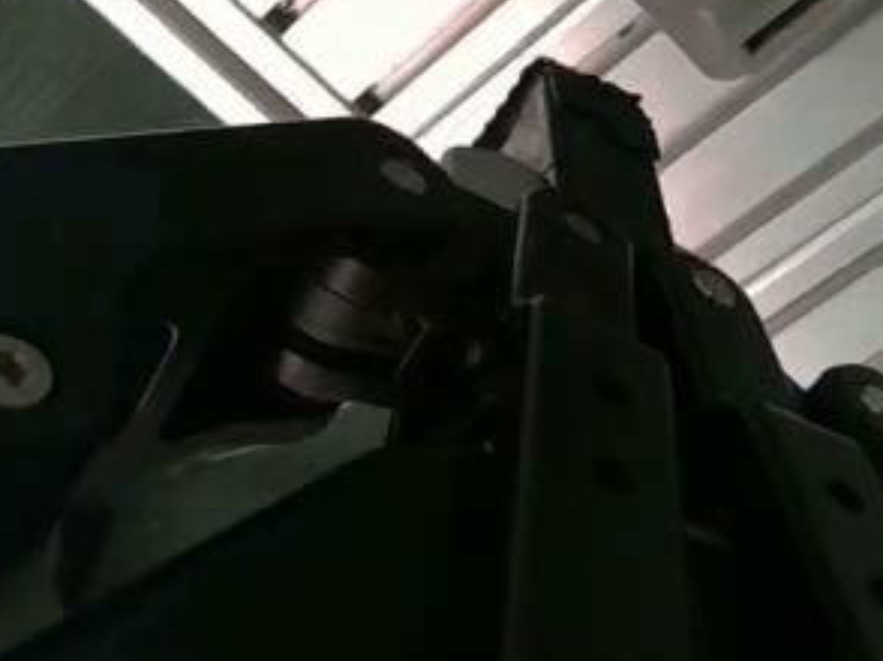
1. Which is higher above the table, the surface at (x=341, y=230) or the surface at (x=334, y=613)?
The surface at (x=334, y=613).
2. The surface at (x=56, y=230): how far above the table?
28.4 centimetres.
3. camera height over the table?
35.7 centimetres.
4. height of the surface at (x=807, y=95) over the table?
0.0 centimetres.
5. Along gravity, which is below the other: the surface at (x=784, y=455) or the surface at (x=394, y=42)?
The surface at (x=394, y=42).
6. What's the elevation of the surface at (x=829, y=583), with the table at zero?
29.8 centimetres.
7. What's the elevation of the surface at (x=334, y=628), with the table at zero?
31.0 centimetres.
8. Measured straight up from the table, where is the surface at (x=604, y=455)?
29.1 centimetres.
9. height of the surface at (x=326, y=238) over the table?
26.8 centimetres.
